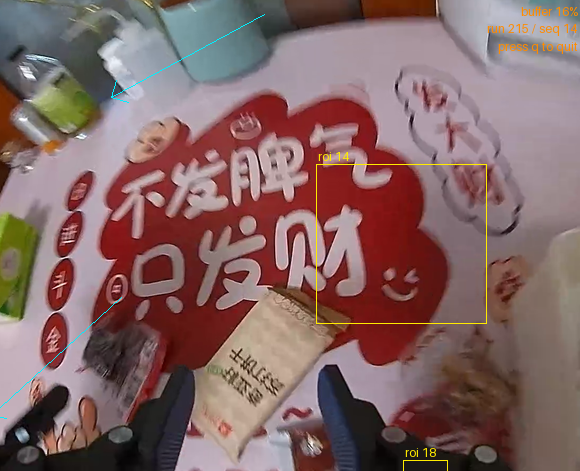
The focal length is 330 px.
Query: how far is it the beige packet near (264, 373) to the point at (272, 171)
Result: 182 mm.
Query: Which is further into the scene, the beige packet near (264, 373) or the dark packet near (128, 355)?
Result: The dark packet.
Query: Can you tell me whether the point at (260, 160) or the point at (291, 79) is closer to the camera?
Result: The point at (260, 160).
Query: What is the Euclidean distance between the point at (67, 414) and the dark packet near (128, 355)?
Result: 110 mm.
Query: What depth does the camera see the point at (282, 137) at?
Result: 319 mm.
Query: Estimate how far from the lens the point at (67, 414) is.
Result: 230 mm.
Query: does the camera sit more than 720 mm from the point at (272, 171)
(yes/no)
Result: No.
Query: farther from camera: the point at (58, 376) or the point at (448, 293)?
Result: The point at (58, 376).
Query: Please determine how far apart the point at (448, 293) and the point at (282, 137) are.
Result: 212 mm.
